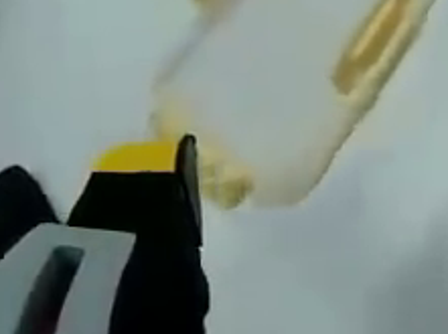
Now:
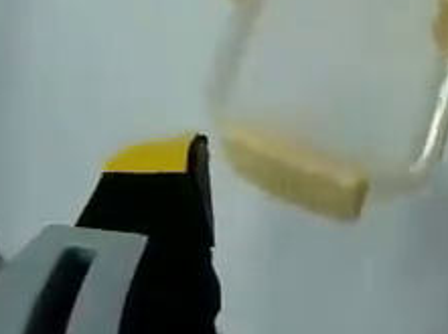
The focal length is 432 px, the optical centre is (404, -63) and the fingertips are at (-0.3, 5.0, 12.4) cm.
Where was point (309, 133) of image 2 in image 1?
[222, 130]
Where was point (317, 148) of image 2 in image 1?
[223, 143]
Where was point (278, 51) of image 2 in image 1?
[220, 59]
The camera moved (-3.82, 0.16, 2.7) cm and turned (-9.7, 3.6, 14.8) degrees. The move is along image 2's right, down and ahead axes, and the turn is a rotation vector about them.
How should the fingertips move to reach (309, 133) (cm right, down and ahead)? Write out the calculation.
In image 1: (222, 130)
Lens distortion: too large to triangulate
Depth ≈ 16.5 cm
Right of the camera ≈ -4.0 cm
Down from the camera ≈ 8.2 cm
Offset = (right, down, depth) − fingertips = (-4.0, 8.2, 16.5) − (-0.3, 5.0, 12.4) = (-3.7, 3.2, 4.1) cm
Between the fingers? no
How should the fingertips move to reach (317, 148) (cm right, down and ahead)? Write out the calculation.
In image 1: (223, 143)
Lens distortion: too large to triangulate
Depth ≈ 16.1 cm
Right of the camera ≈ -3.6 cm
Down from the camera ≈ 8.8 cm
Offset = (right, down, depth) − fingertips = (-3.6, 8.8, 16.1) − (-0.3, 5.0, 12.4) = (-3.3, 3.8, 3.7) cm
Between the fingers? no
